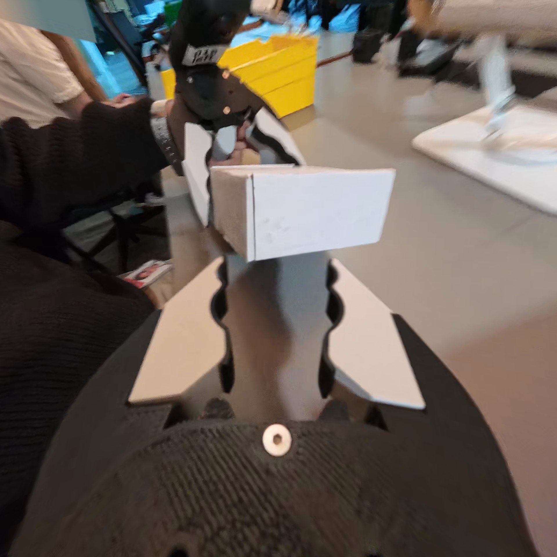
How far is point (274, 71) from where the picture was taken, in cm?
44 centimeters
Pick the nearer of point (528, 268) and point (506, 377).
Point (506, 377)
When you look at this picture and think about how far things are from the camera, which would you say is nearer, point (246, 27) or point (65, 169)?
Point (65, 169)
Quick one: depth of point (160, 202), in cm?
126 centimeters
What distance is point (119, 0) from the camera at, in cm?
422 centimeters
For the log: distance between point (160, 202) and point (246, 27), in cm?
115 centimeters
